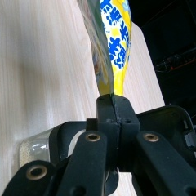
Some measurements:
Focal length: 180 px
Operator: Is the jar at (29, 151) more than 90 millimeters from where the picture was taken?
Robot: yes
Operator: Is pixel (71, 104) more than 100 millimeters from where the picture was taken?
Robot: yes
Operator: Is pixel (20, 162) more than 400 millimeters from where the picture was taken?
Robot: no
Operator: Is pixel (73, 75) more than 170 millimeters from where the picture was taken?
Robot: yes
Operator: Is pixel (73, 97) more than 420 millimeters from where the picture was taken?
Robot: no
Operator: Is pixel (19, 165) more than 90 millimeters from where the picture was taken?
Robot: yes
